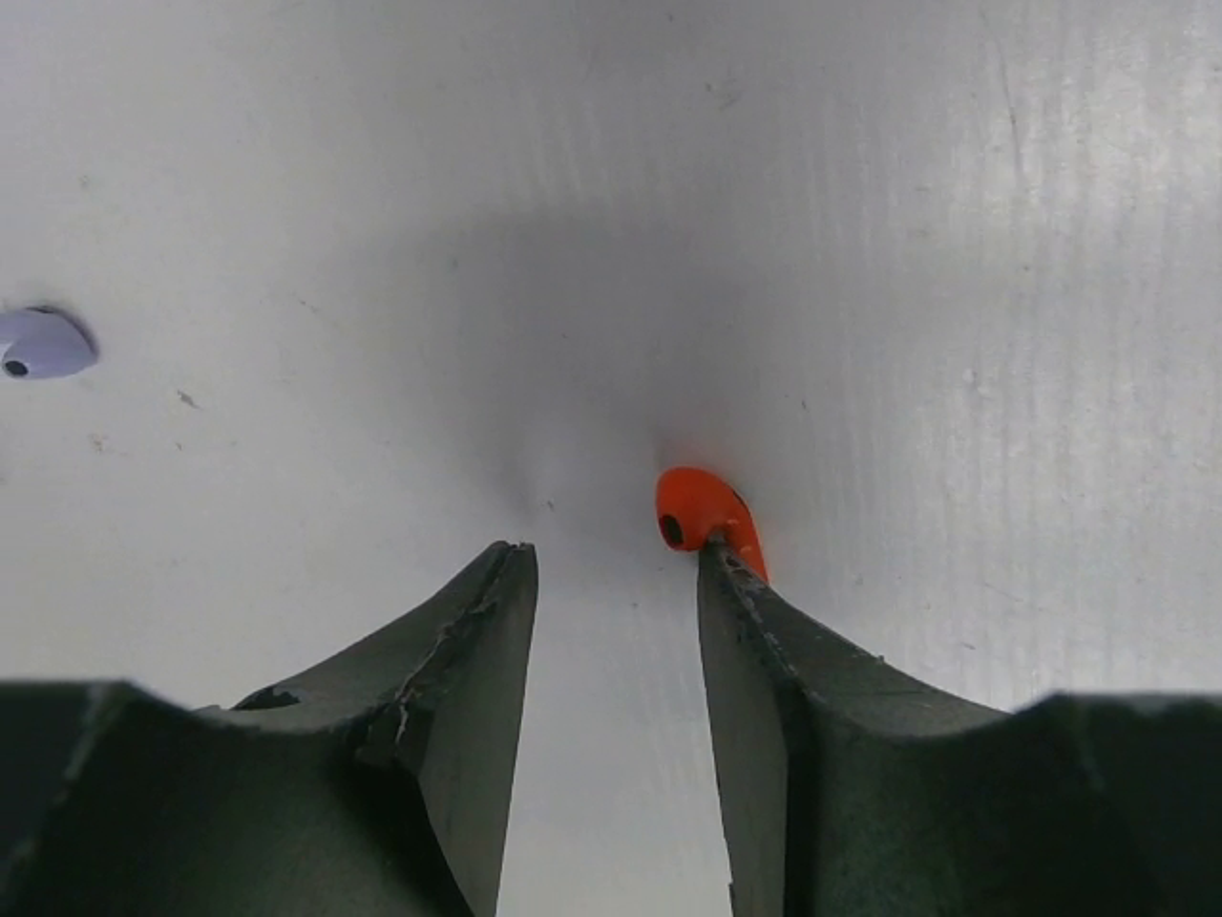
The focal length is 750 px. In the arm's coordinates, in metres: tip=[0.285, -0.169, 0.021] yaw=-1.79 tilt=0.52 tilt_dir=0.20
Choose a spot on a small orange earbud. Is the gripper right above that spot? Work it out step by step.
Small orange earbud: at (697, 505)
Going straight down, the gripper lands at: (619, 541)
Gap right in the picture ≈ 0.017 m
Gap up in the picture ≈ 0.013 m
Picture right, in the arm's axes = (cos(yaw), sin(yaw)) = (cos(-1.79), sin(-1.79)) = (-0.217, -0.976)
Picture up, in the arm's axes = (-sin(yaw), cos(yaw)) = (0.976, -0.217)
Move = gap right · picture right + gap up · picture up = 0.017 · (-0.217, -0.976) + 0.013 · (0.976, -0.217) = (0.009, -0.019) m
Goal = tip + move = (0.285, -0.169) + (0.009, -0.019) = (0.294, -0.188) m
Distance to move = √(0.009² + (-0.019)²) = 0.021 m
Lined up (within 0.02 m)? 0.021 ≥ 0.02, so no
